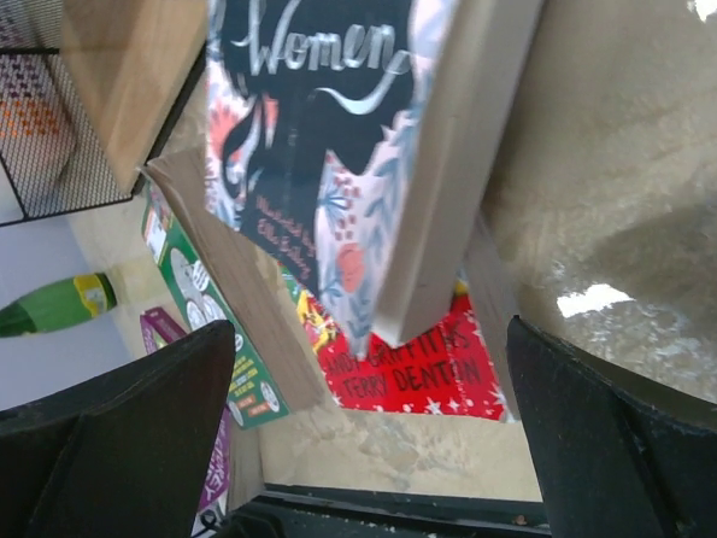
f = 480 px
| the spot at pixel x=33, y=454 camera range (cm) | 6.3 |
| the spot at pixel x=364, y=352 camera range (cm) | 15.2 |
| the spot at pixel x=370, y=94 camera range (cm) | 13.3 |
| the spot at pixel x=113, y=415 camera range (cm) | 8.2 |
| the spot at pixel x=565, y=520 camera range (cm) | 10.2 |
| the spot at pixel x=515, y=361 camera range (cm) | 13.9 |
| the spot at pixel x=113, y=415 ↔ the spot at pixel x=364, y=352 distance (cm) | 8.3 |
